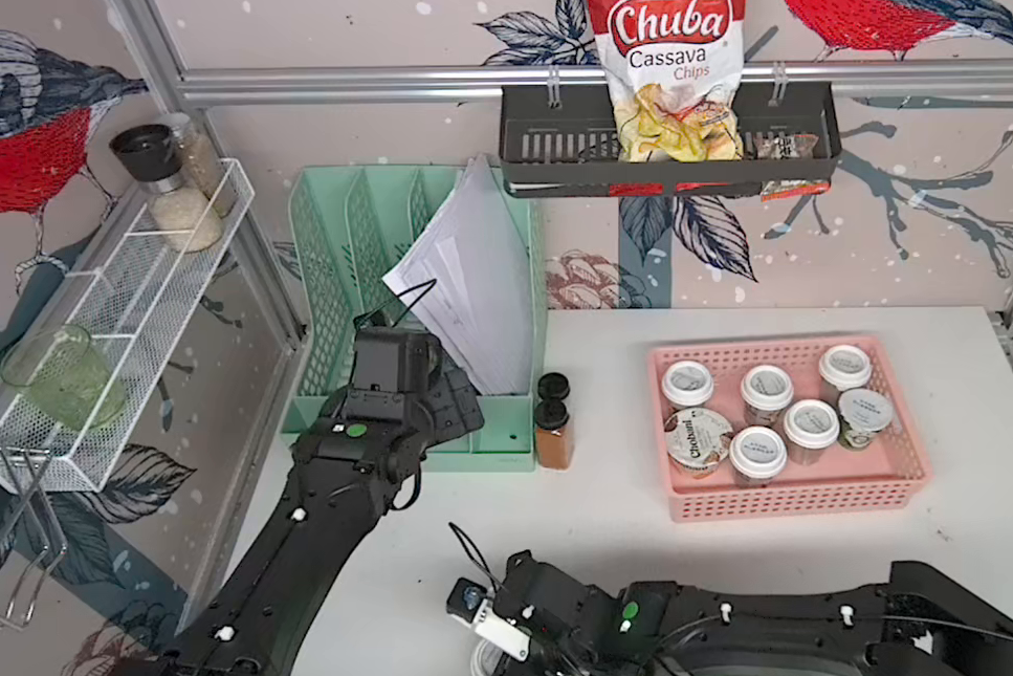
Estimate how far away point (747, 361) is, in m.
1.115
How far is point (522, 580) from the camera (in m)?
0.665
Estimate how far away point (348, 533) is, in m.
0.549
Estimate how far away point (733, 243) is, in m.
1.199
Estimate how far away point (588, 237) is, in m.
1.170
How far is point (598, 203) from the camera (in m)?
1.142
